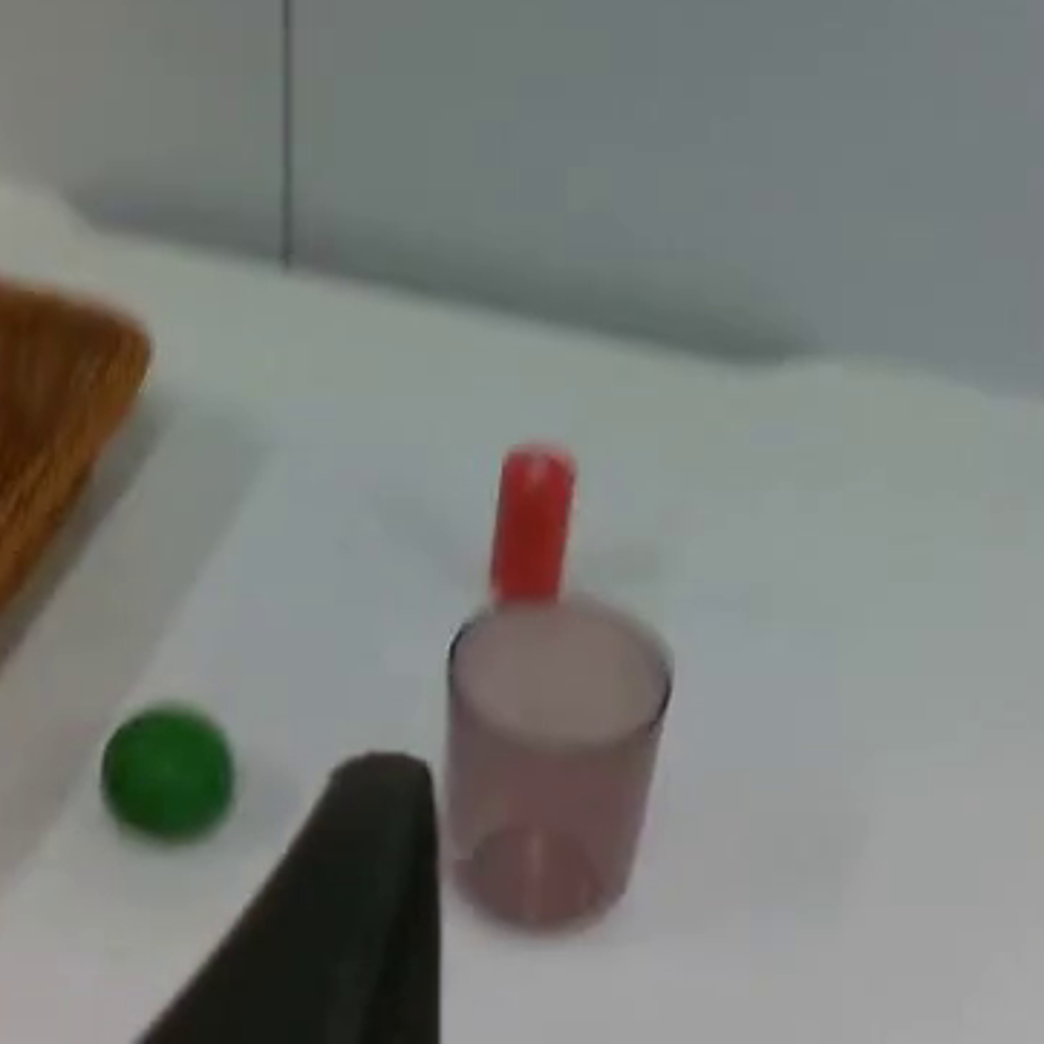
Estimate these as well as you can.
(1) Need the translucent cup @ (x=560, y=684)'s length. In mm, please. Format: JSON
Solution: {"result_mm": 105}
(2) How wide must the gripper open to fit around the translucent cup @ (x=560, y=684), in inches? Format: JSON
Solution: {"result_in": 2.5}
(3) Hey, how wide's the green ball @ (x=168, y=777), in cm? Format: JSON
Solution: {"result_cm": 4.2}
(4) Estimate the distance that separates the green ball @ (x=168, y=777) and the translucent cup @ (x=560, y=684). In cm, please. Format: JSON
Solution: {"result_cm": 13.0}
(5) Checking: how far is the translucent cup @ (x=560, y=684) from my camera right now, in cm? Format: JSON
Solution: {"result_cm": 57.1}
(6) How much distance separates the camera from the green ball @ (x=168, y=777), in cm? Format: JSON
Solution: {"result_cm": 57.0}
